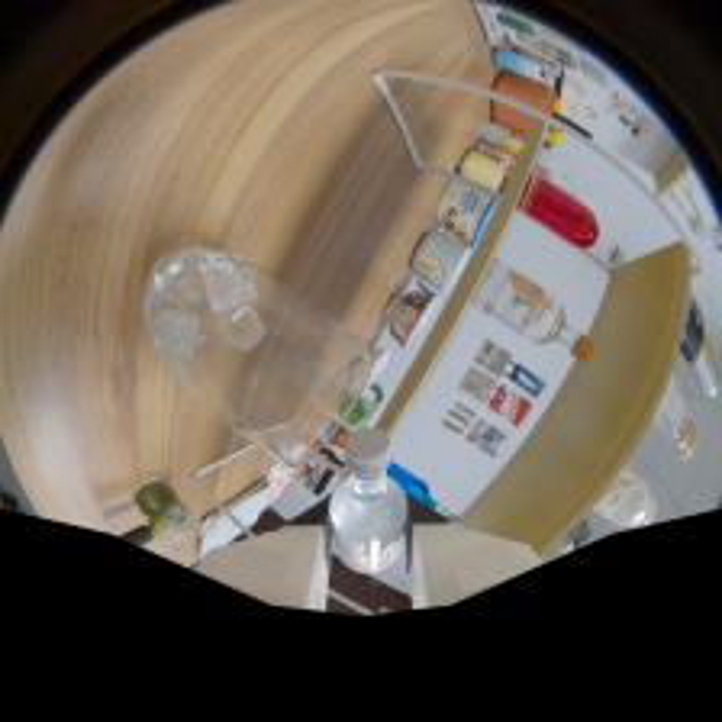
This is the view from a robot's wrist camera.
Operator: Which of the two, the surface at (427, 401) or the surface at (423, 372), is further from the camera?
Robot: surface at (427, 401)
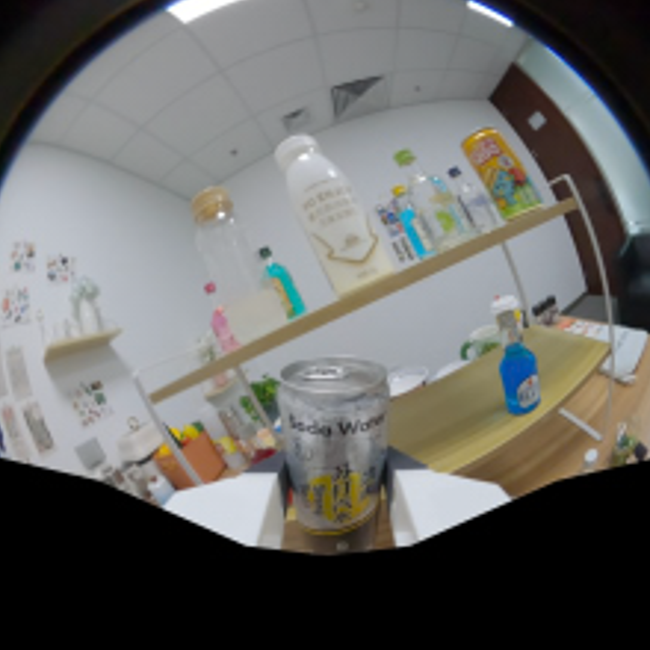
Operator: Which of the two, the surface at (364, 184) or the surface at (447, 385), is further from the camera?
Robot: surface at (364, 184)
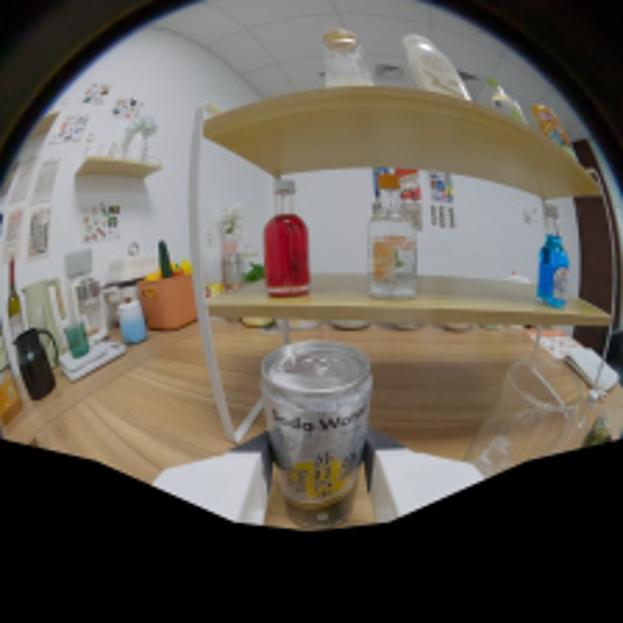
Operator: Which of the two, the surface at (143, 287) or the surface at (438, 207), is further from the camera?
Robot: surface at (438, 207)
